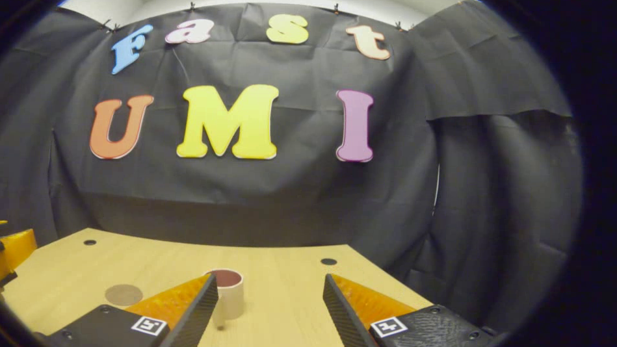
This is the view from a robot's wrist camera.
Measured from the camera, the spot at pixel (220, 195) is 24.7 in away.
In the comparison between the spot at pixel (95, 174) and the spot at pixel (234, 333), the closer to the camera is the spot at pixel (234, 333).
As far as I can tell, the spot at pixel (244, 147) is 26.0 in from the camera.
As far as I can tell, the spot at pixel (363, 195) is 28.9 in from the camera.
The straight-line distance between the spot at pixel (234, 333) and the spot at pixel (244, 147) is 23.5 in.
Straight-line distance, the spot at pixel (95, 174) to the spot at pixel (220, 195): 22.1 in.
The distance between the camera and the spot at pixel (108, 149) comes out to 20.7 in.
